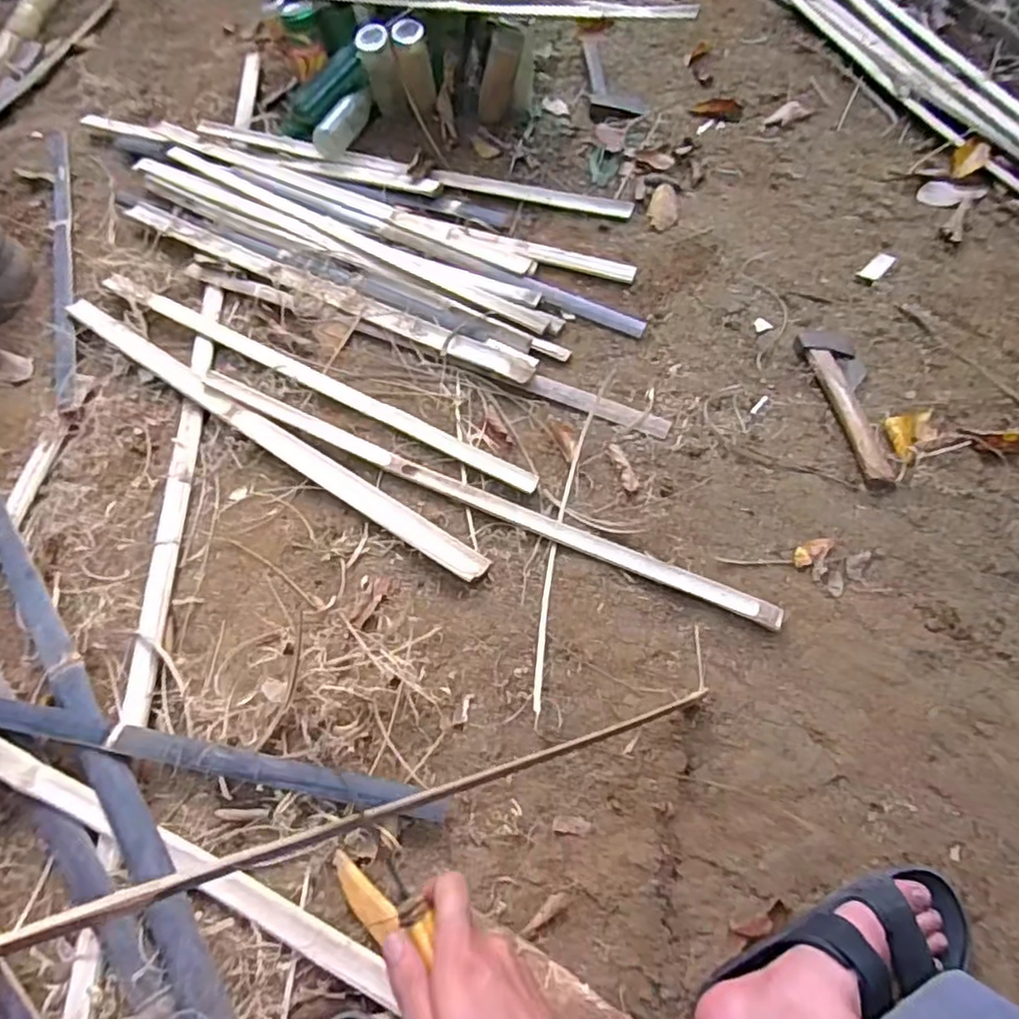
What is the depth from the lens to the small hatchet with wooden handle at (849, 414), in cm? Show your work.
Opposite edges: (812, 331), (894, 486)
True span across the view: about 24.9 cm
Apparent span = sqrt((894 - 812)^2 + (486 - 331)^2) = 175 px
Focal length: about 670 px
Depth = focal length * true span / apparent span = 670 * 24.9 / 175 = 95.3 cm
